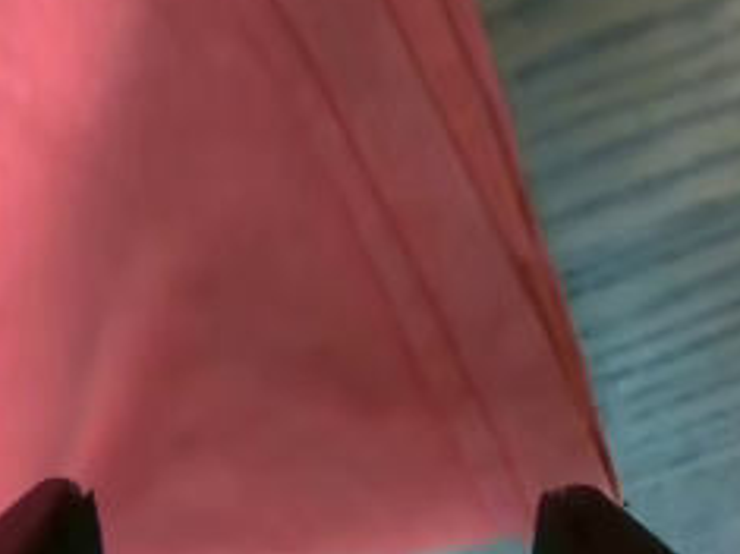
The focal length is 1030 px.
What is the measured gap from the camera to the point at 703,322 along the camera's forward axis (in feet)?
0.53

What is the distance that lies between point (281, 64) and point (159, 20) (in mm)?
18

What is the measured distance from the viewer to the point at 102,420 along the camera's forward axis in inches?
6.58

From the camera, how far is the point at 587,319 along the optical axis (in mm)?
160

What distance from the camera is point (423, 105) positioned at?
5.70 inches

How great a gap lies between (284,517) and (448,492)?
28 mm

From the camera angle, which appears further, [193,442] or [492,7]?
[193,442]

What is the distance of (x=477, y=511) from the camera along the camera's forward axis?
176 mm

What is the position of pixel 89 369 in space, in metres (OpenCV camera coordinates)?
(-0.045, 0.015, 0.163)

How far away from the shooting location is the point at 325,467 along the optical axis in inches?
6.77

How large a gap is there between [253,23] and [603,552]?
8.8cm

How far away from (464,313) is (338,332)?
0.02 meters

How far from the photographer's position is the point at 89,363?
16.2cm

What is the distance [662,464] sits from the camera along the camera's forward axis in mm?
173

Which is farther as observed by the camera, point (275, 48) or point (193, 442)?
point (193, 442)

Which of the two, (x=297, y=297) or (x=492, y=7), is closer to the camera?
(x=492, y=7)

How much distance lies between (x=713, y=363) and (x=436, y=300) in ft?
0.15

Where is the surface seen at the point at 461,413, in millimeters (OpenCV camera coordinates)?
(14, 21, 168)

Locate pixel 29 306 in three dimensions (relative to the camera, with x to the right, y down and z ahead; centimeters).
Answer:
(-5.3, 0.5, 15.8)

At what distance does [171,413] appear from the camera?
167 mm
